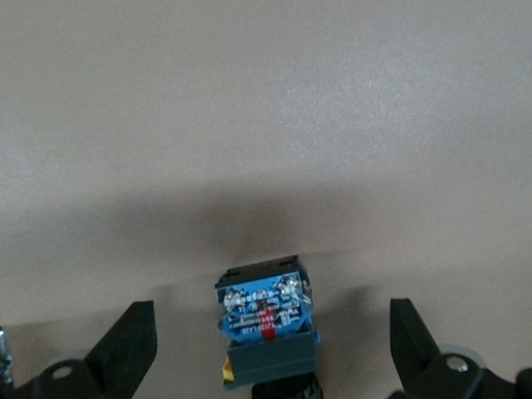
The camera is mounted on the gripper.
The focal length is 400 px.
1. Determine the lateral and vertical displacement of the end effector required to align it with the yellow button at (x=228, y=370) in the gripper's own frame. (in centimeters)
1.7 centimeters to the left / 2.2 centimeters down
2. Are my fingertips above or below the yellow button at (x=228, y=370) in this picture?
above
